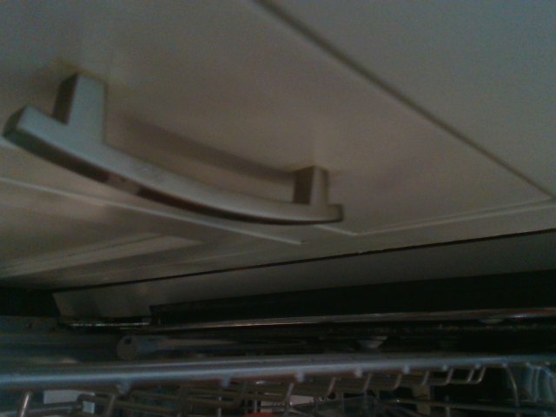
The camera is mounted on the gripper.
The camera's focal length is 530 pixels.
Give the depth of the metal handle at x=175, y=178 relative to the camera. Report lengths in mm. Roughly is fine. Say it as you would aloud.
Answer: One hundred fifty-six millimetres
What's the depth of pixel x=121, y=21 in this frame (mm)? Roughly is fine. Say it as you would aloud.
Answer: One hundred sixteen millimetres
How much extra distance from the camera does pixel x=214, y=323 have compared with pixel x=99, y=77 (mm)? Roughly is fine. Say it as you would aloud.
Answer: Four hundred twenty-six millimetres
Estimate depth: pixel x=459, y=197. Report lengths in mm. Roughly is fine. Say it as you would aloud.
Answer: Two hundred fifty-two millimetres
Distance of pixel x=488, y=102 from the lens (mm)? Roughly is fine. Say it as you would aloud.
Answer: One hundred fifty-three millimetres
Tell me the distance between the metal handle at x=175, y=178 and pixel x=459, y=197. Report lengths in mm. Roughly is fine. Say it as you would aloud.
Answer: One hundred fifty-one millimetres
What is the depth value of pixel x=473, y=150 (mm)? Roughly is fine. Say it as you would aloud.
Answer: One hundred ninety-one millimetres
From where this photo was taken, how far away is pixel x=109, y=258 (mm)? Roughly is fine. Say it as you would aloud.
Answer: Four hundred forty-three millimetres
